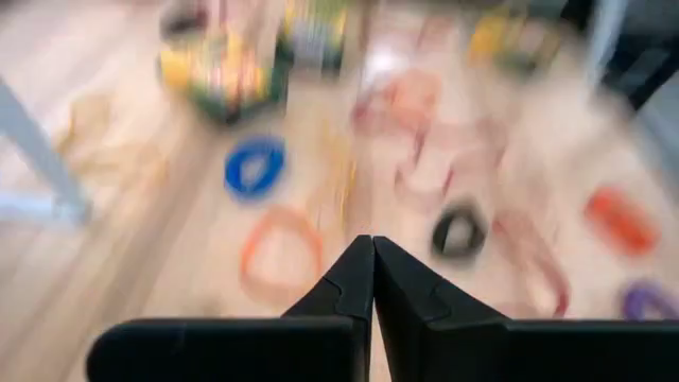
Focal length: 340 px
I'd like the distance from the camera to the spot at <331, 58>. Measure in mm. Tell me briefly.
369 millimeters or so.
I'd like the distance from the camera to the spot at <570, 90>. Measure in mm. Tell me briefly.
448 millimeters or so.
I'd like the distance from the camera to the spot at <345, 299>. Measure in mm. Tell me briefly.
66 millimeters or so.
